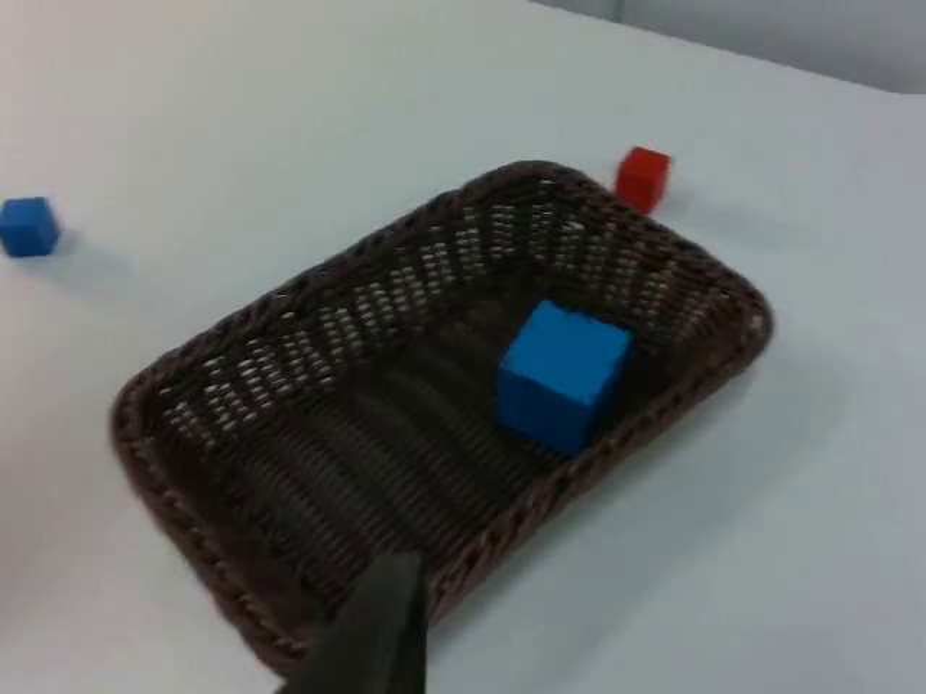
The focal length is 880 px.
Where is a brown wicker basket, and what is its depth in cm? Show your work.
Position in the image: (219, 450)
Endpoints: (192, 563), (666, 228)
Size in pixels = √((666 - 192)² + (563 - 228)²) = 580 px
Physical size ≈ 29.8 cm
Distance from the camera = focal length · physical size / size in pixels = 880 · 29.8 / 580 = 45.2 cm
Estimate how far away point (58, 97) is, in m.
0.722
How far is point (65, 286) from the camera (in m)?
0.578
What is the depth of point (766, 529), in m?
0.439
